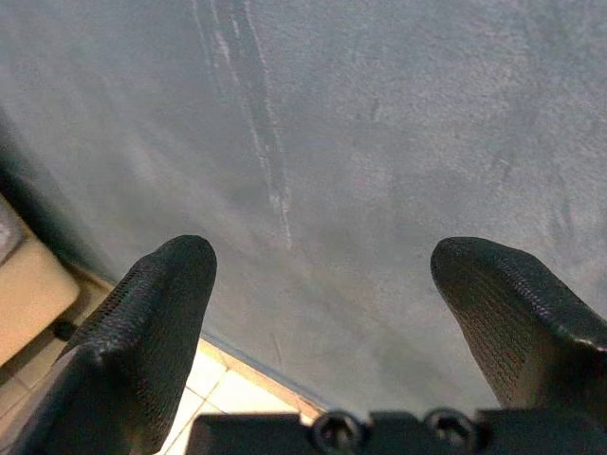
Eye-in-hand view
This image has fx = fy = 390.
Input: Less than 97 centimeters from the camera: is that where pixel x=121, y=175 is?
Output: Yep.
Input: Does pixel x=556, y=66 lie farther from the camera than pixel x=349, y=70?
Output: Nope.
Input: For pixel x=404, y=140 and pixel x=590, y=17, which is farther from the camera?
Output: Pixel x=404, y=140.
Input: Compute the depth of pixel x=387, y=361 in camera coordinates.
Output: 47.4 centimeters.
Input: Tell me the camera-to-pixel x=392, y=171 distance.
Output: 27.6 centimeters.
